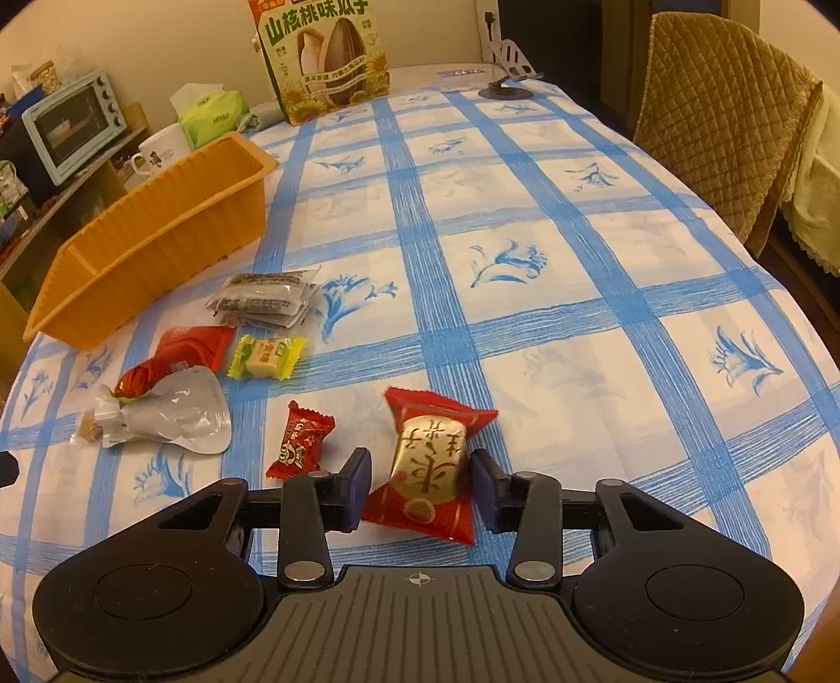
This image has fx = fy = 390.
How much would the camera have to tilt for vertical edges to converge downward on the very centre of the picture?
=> About 40°
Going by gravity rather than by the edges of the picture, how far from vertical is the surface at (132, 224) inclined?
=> About 17°
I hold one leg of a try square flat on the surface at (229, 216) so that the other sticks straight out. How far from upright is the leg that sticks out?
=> About 71°
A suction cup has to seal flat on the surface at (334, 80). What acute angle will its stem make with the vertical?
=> About 87°
